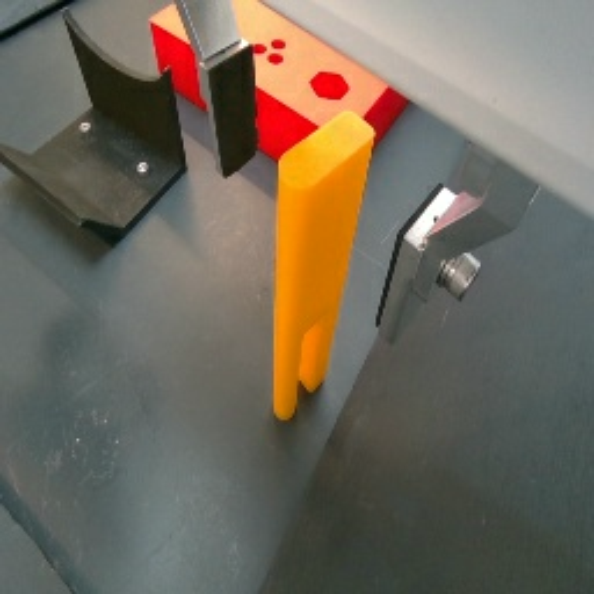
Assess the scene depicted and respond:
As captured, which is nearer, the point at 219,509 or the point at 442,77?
the point at 442,77

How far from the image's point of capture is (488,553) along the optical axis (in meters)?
0.129

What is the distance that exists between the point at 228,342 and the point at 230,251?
6.4 cm

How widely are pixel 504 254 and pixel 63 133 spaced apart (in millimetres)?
380

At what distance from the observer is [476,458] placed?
15.4 centimetres

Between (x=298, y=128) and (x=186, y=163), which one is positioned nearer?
(x=298, y=128)

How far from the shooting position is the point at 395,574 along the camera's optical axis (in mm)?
146

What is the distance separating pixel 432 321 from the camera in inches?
9.02

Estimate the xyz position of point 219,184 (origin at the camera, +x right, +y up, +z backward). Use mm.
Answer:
(-65, 77, -330)

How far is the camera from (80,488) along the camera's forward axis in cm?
21.3

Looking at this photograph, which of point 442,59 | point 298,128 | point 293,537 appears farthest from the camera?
point 298,128

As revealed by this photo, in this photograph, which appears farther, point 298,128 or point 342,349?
point 298,128

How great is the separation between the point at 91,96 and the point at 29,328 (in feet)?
0.616

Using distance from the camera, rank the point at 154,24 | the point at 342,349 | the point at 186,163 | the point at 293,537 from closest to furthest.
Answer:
the point at 293,537 < the point at 342,349 < the point at 186,163 < the point at 154,24

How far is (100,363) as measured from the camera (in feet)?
0.815

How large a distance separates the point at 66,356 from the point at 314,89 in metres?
0.261

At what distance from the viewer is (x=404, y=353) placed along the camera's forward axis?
0.746 ft

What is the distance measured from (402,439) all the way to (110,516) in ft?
0.552

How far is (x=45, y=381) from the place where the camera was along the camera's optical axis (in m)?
0.241

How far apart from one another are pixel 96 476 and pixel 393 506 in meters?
0.172

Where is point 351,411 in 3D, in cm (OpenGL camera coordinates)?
(3.8, -5.4, -22.7)

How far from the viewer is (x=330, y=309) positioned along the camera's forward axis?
192mm

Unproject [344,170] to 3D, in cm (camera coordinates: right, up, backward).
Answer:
(1.9, 3.4, -12.8)
